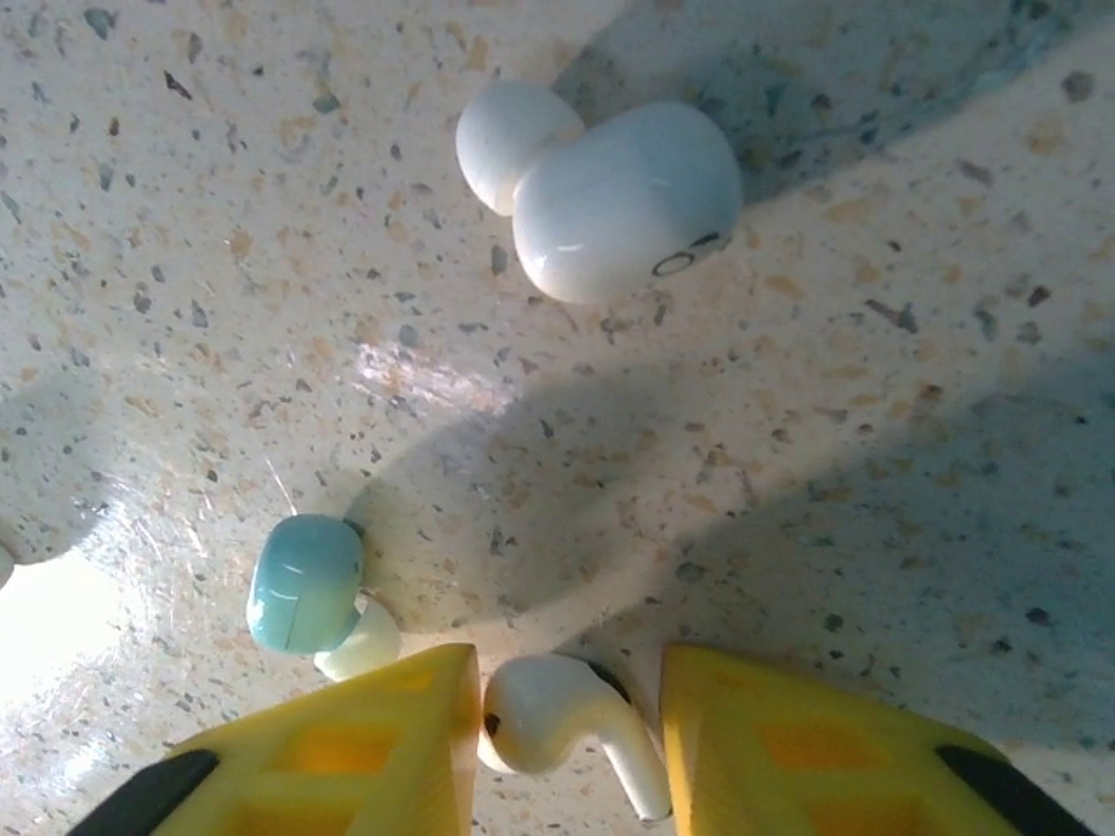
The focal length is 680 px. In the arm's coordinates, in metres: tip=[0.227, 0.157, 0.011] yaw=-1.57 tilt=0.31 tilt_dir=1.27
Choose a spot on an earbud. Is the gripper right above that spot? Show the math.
Earbud: at (530, 707)
Where the gripper would land: (570, 678)
Gap right in the image ≈ -0.003 m
Gap up in the image ≈ 0.001 m
Image right, in the arm's axes = (cos(yaw), sin(yaw)) = (cos(-1.57), sin(-1.57)) = (0.001, -1.000)
Image up, in the arm's axes = (-sin(yaw), cos(yaw)) = (1.000, 0.001)
Move = gap right · image right + gap up · image up = -0.003 · (0.001, -1.000) + 0.001 · (1.000, 0.001) = (0.001, 0.003) m
Target = tip + move = (0.227, 0.157) + (0.001, 0.003) = (0.228, 0.160) m
Length of the move = √(0.001² + 0.003²) = 0.003 m
Lined up (within 0.02 m)? 0.003 < 0.02, so yes
